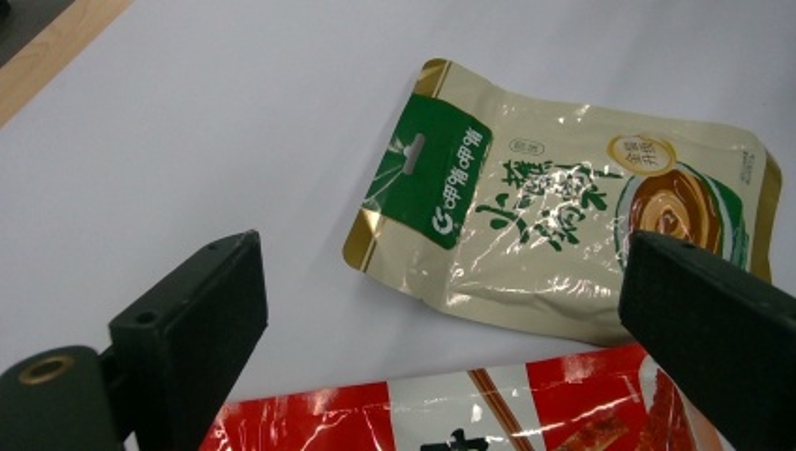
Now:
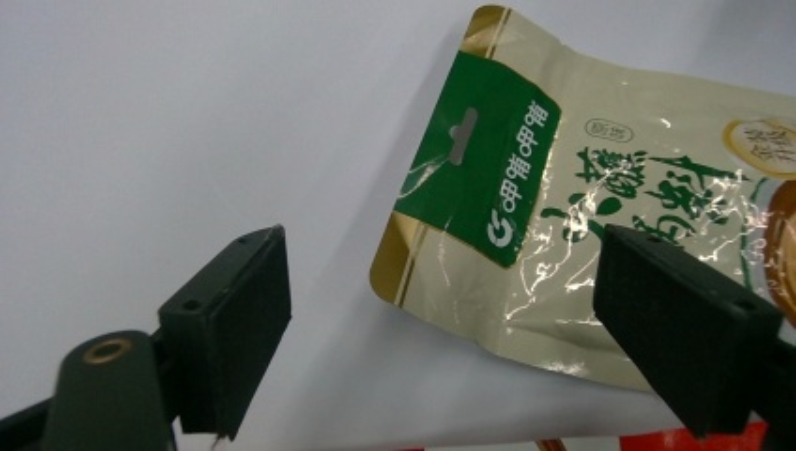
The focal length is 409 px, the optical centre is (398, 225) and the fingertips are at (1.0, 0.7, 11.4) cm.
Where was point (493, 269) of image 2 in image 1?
[437, 249]
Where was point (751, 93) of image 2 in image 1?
[632, 115]
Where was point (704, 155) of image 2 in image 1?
[593, 161]
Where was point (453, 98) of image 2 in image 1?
[406, 127]
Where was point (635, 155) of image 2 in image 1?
[544, 163]
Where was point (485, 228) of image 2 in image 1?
[431, 220]
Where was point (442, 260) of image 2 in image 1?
[397, 242]
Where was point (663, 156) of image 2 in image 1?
[564, 164]
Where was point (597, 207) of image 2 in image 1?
[516, 203]
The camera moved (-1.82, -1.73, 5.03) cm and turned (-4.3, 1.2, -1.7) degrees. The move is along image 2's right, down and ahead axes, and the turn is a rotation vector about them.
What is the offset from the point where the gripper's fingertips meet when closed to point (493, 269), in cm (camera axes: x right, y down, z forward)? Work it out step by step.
In image 1: (437, 249)
Lens distortion: small
Without the rotation = (437, 249) rotated by (4.3, -1.2, 1.7) degrees = (428, 219)
Parallax in x = 428 − 493 = -65 px
Pixels from centre = 428 − 398 = 30 px
Depth = (focal length × move right − pixels from centre × move ahead) ÷ parallax = (409 × (-1.82) − 30 × 5.03) ÷ (-65) = (-744.38 − 150.9) ÷ (-65) = -895.28 ÷ (-65) = 13.8 cm
Right of the camera = (x − centre x) × depth ÷ focal length = (493 − 398) × 13.8 ÷ 409 = 3.2 cm
Down from the camera = (y − centre y) × depth ÷ focal length = (269 − 225) × 13.8 ÷ 409 = 1.5 cm
From the fingertips = (right, down, depth) − fingertips = (3.2, 1.5, 13.8) − (1.0, 0.7, 11.4) = (2.2, 0.8, 2.4) cm
Would closing now pinch that exact spot? no
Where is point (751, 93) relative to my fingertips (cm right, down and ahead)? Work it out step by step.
In image 1: (632, 115)
Lens distortion: small
Without the rotation = (632, 115) rotated by (4.3, -1.2, 1.7) degrees = (630, 90)
Parallax in x = 630 − 751 = -121 px
Pixels from centre = 630 − 398 = 232 px
Depth = (focal length × move right − pixels from centre × move ahead) ÷ parallax = (409 × (-1.82) − 232 × 5.03) ÷ (-121) = (-744.38 − 1166.96) ÷ (-121) = -1911.34 ÷ (-121) = 15.8 cm
Right of the camera ≈ 13.8 cm
Down from the camera ≈ -5.2 cm
From the fingertips = (right, down, depth) − fingertips = (13.8, -5.2, 15.8) − (1.0, 0.7, 11.4) = (12.8, -5.9, 4.4) cm
Would closing now pinch that exact spot? no
